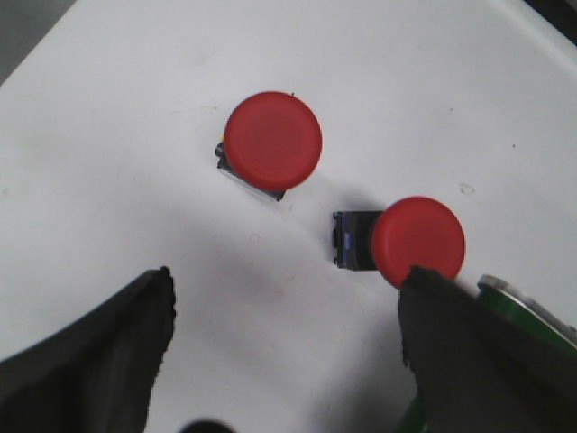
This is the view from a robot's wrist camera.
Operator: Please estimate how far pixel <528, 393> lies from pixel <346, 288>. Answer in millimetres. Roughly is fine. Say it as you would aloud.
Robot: One hundred eighty-one millimetres.
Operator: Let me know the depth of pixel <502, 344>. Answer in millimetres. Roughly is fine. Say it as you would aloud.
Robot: Seventy-eight millimetres.
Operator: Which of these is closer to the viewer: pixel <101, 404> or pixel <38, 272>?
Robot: Pixel <101, 404>.
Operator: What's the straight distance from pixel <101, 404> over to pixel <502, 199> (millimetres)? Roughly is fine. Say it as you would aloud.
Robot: Two hundred forty-eight millimetres.
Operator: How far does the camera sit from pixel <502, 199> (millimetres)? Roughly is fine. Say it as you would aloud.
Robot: Two hundred sixty-five millimetres.
